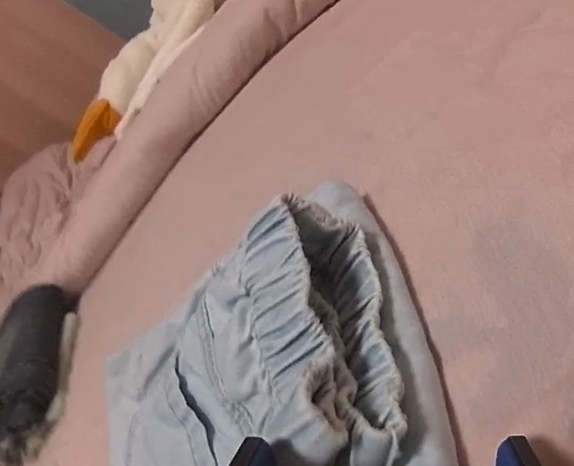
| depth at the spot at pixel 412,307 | 16 centimetres |
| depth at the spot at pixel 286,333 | 14 centimetres |
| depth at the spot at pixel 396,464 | 12 centimetres |
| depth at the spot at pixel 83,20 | 114 centimetres |
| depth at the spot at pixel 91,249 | 63 centimetres |
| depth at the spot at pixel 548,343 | 11 centimetres |
